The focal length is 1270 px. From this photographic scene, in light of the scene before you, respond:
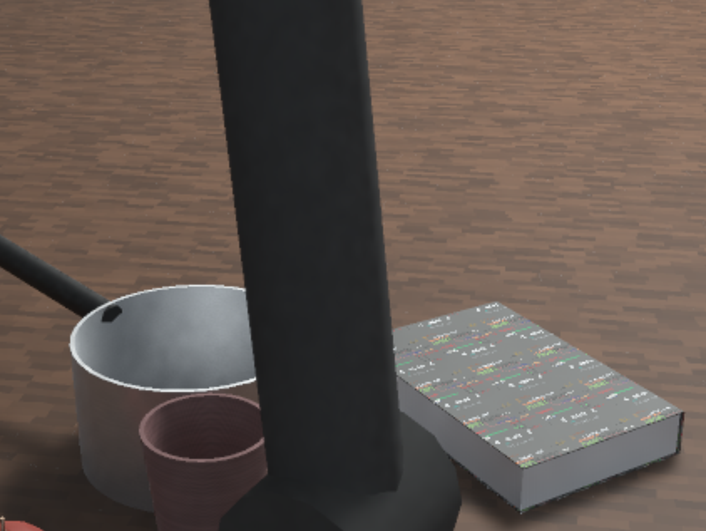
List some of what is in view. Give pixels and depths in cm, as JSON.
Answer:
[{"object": "cup", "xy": [199, 483], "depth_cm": 75.1}, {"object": "book", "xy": [527, 406], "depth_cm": 94.1}]

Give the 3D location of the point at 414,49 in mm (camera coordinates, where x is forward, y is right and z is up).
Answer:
(2103, 102, 360)

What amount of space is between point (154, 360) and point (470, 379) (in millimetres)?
246

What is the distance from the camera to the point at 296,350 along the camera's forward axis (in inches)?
21.91

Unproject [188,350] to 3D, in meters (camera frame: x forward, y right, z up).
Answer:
(1.003, -0.130, -0.067)

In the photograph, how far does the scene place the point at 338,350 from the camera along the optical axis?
0.557m

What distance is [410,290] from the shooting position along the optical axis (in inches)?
47.71

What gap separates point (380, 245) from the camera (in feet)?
1.851

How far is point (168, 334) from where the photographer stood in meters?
0.993

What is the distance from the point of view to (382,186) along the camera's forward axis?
1479 millimetres

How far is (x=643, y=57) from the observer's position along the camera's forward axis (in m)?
2.064

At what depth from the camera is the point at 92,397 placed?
86.1 centimetres

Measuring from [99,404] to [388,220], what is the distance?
22.85 inches
